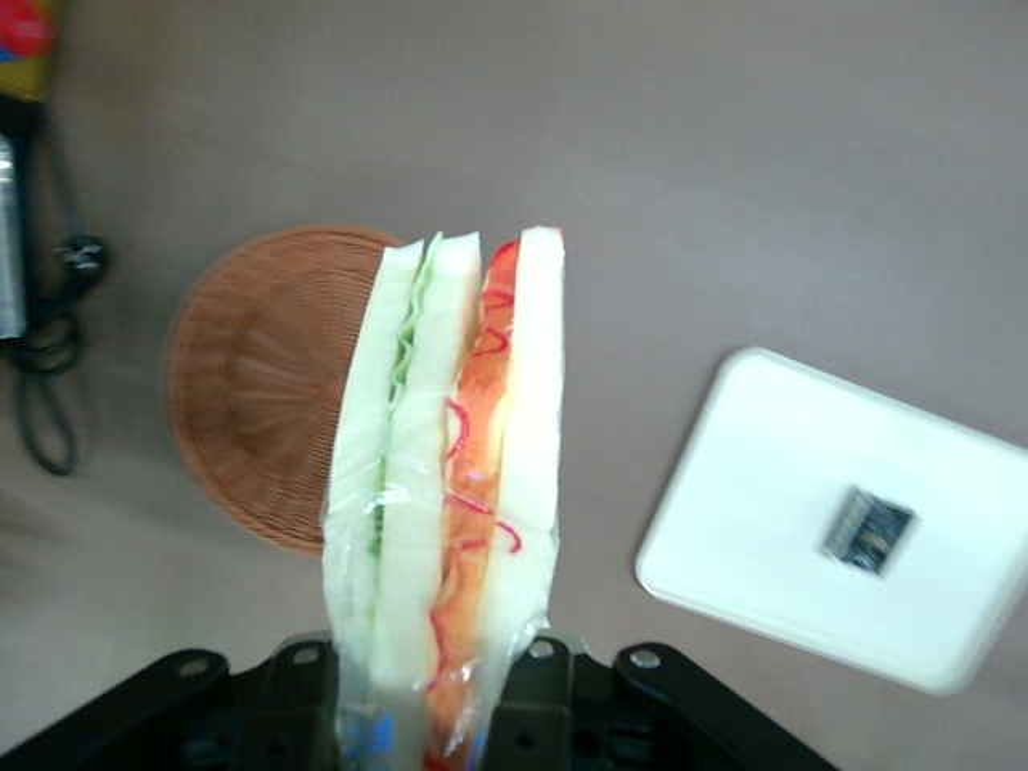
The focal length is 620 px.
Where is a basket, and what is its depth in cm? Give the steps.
Position in the image: (269, 325)
Edges: (229, 513), (300, 229)
Size in the image = √((300 - 229)² + (513 - 229)²) = 293 px
True size ≈ 26.1 cm
Distance from the camera = focal length · true size / size in the image = 620 · 26.1 / 293 = 55.2 cm
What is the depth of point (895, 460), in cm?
60.8
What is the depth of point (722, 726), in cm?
9.2
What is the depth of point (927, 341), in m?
0.584
